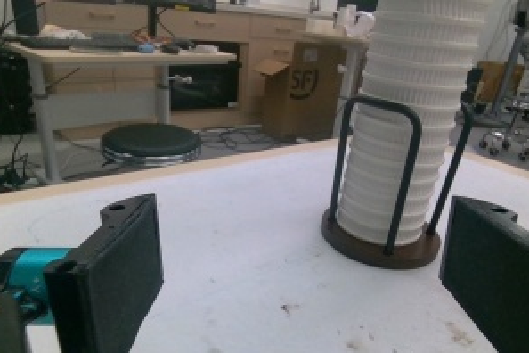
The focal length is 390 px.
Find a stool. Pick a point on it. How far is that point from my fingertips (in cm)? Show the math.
Where the fingertips would meet: at (303, 235), depth ≈ 11.2 cm
Stool: at (150, 145), depth ≈ 117.2 cm
Forward = object depth - fingertip depth = 117.2 - 11.2 = 106.0 cm
Right of the fingertips ≈ -36.2 cm
Down from the fingertips ≈ -21.0 cm
Distance = √(forward² + right² + down²) = √(106.0² + (-36.2)² + (-21.0)²) = 114.0 cm
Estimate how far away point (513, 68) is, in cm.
366.2
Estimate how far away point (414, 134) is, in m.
0.271
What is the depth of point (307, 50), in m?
2.475
